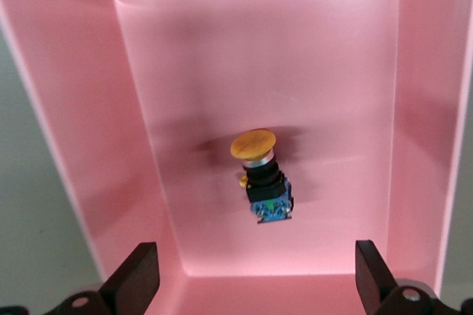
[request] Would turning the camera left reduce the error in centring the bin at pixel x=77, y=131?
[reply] Yes.
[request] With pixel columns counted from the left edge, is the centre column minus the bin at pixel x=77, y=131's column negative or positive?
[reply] Positive.
